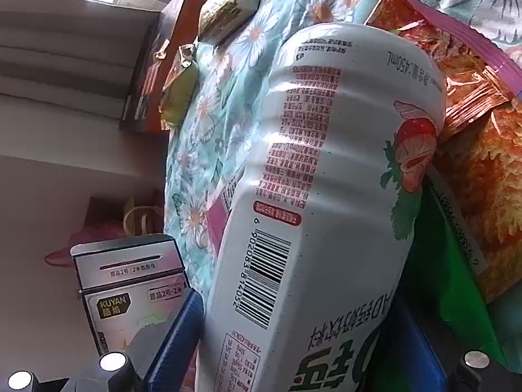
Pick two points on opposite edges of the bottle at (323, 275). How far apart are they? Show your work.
Physical span ≈ 5.7 cm
Edges: (221, 245), (392, 296)
Apparent span = √((392 - 221)² + (296 - 245)²) = 178 px
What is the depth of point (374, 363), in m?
0.12
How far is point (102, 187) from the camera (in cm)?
119.3
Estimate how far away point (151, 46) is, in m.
1.02
